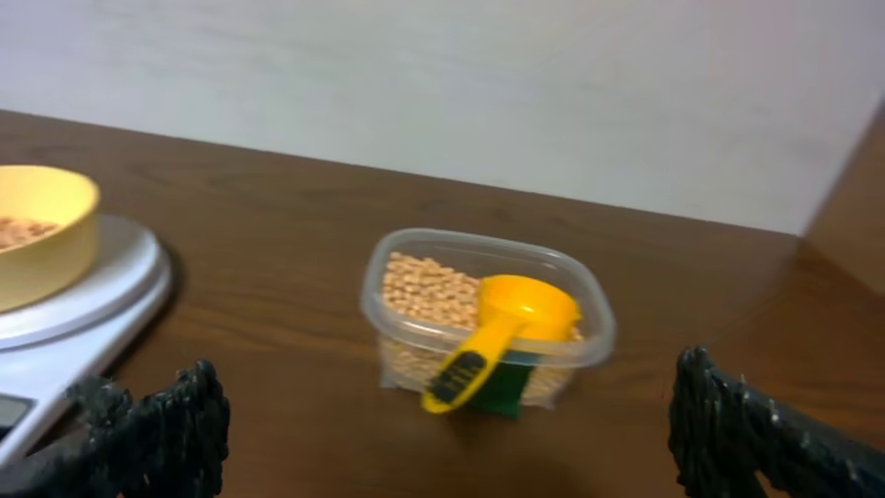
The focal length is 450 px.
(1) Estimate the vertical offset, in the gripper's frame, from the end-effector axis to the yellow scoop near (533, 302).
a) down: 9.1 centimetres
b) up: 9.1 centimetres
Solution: a
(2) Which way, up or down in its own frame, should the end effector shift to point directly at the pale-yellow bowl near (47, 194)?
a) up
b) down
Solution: b
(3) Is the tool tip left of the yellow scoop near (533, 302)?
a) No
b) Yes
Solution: b
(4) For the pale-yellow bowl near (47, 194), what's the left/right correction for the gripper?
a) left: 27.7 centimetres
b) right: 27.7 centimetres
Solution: a
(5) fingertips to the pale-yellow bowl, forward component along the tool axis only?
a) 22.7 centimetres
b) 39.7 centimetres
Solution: a
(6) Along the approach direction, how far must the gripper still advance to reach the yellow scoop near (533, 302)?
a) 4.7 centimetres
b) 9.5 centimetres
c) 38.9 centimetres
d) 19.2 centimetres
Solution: d
